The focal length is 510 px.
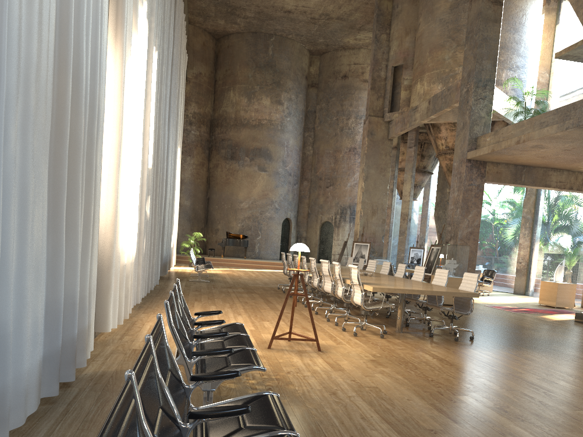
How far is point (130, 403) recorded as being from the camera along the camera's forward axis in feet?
4.75

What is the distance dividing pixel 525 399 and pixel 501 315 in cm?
745

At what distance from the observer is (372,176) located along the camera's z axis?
20.8 metres

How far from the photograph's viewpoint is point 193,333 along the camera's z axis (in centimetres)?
447

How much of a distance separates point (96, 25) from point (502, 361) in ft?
18.6

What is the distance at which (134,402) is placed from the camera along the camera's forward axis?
148 cm

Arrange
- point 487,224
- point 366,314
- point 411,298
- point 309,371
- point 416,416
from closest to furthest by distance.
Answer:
point 416,416 → point 309,371 → point 366,314 → point 411,298 → point 487,224

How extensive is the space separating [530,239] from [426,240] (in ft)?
21.9

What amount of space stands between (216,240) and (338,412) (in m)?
23.5

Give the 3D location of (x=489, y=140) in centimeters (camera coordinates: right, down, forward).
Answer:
(503, -195, 1343)

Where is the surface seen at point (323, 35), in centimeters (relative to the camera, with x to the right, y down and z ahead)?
(155, -890, 2652)

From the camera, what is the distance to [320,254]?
28.0 metres

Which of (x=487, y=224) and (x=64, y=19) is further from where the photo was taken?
(x=487, y=224)

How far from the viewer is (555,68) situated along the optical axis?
120ft

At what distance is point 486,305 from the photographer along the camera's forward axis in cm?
1338

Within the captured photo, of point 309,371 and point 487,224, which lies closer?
point 309,371

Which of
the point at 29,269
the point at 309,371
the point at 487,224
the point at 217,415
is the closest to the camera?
the point at 217,415

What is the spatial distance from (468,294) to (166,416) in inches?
237

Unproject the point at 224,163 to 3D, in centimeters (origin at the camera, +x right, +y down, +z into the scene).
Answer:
(-342, -281, 2687)

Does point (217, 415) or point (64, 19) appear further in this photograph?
point (64, 19)

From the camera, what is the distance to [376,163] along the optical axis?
2082 centimetres

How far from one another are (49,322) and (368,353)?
3872mm

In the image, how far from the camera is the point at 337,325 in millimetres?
8100
